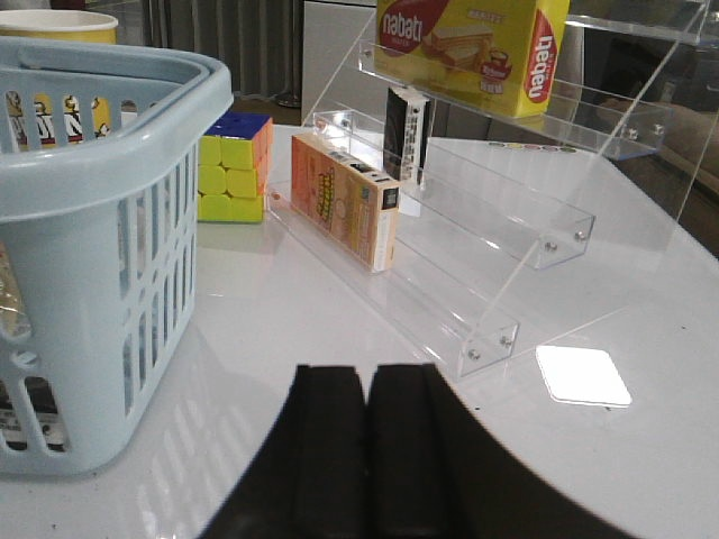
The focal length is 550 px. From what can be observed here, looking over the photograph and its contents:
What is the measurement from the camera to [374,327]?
43.2cm

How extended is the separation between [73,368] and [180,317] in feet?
0.426

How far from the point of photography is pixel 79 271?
223mm

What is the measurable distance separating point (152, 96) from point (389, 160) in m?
0.211

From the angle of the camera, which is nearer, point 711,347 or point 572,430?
point 572,430

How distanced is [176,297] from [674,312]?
1.354 feet

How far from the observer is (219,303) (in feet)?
1.461

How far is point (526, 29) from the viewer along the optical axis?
41.6cm

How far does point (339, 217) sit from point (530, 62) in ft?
0.688

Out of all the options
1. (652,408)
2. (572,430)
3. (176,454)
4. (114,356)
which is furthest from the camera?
(652,408)

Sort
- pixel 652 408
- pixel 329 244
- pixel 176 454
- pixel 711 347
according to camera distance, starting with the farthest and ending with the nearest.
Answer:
pixel 329 244 > pixel 711 347 > pixel 652 408 > pixel 176 454

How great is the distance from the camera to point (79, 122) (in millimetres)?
385

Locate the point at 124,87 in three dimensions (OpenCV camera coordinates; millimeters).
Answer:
(-153, -112, 367)

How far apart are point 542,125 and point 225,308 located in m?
0.291

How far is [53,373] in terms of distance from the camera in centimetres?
24.9

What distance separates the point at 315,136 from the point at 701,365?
39.2 cm

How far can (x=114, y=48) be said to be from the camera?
1.207ft

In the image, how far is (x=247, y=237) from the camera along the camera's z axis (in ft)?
1.792

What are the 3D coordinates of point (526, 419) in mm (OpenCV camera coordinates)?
(109, 105, 357)

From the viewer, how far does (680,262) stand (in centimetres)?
57.0

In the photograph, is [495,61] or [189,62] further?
[495,61]

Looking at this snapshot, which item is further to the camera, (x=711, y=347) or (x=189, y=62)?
(x=711, y=347)

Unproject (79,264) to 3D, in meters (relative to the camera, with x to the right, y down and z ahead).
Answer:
(-0.110, 0.003, 0.221)
